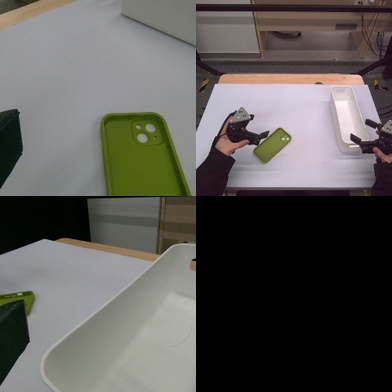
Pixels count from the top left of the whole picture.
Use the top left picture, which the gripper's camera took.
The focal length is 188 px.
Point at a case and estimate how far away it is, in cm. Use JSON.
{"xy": [143, 169], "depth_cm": 19.1}
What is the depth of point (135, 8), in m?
0.36
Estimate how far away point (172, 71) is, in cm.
29.2
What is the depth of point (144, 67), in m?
0.29
